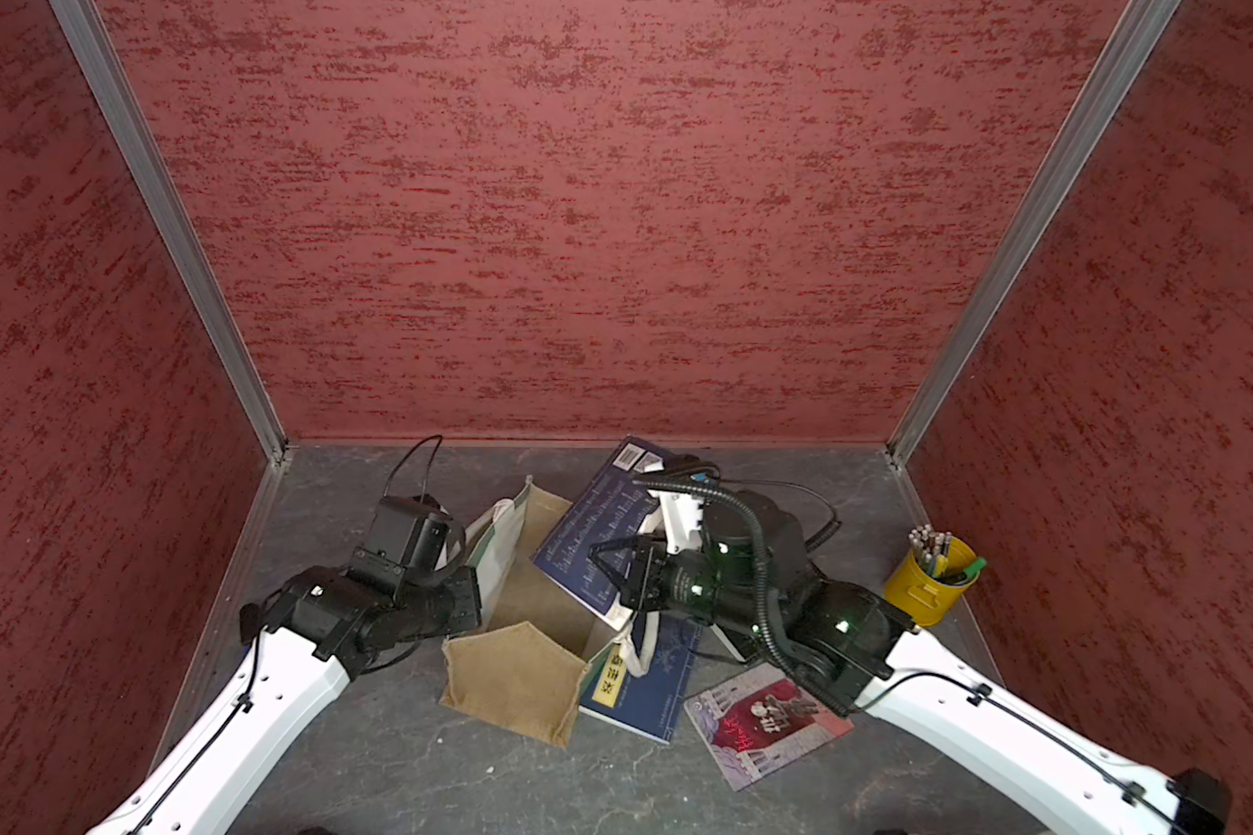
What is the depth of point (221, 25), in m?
0.753
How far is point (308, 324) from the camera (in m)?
1.063
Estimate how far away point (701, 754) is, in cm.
87.6
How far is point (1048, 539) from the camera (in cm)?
90.3
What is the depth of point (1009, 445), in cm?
98.5
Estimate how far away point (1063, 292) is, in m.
0.885
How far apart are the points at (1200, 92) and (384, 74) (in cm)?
89.6
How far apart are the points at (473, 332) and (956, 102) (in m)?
0.718
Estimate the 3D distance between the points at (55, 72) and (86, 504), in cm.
48.1
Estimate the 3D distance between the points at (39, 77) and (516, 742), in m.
0.941
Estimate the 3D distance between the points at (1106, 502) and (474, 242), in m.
0.893
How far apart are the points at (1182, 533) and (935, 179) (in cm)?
53.0
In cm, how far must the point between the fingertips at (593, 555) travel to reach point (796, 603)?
22.3
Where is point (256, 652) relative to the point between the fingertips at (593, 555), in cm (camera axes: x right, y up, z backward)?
-25.3, -5.5, 21.2
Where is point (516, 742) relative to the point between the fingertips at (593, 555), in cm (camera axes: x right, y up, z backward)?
-9.4, -26.6, -19.6
